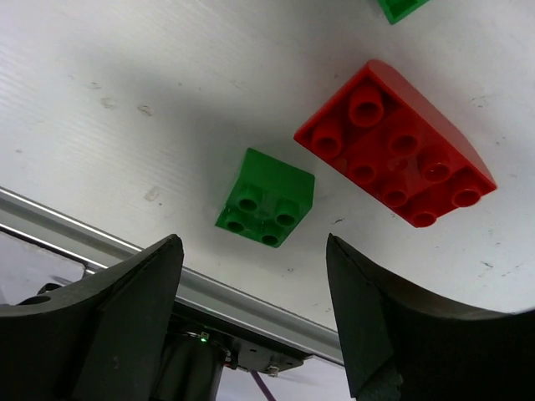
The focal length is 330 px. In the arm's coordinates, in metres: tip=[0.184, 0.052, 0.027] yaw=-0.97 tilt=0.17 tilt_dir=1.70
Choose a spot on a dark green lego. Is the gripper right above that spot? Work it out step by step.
Dark green lego: pixel (272, 195)
Spot straight below the gripper: (253, 241)
Error right in the image ≈ 0.008 m
Error up in the image ≈ 0.029 m
Image right, in the arm's axes = (cos(yaw), sin(yaw)) = (cos(-0.97), sin(-0.97)) = (0.565, -0.825)
Image up, in the arm's axes = (-sin(yaw), cos(yaw)) = (0.825, 0.565)
Move = error right × image right + error up × image up = 0.008 × (0.565, -0.825) + 0.029 × (0.825, 0.565) = (0.028, 0.010) m
Goal = tip + move = (0.184, 0.052) + (0.028, 0.010) = (0.212, 0.062) m
Distance to move = √(0.028² + 0.010²) = 0.030 m
Lined up (within 0.02 m)? 0.030 ≥ 0.02, so no
